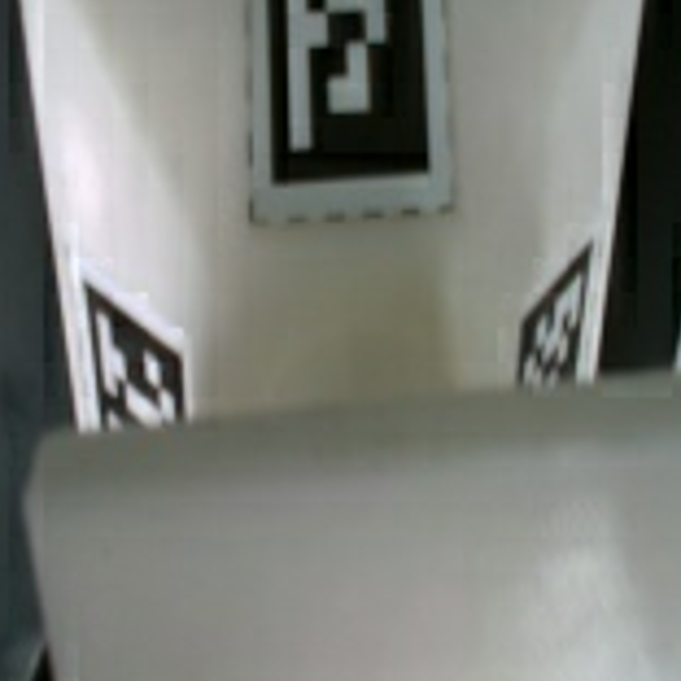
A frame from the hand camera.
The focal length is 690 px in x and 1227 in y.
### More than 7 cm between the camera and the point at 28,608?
yes

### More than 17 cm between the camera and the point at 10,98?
no

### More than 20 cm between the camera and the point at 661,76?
no

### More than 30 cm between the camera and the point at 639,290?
no

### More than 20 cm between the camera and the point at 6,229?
no

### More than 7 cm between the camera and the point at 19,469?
yes

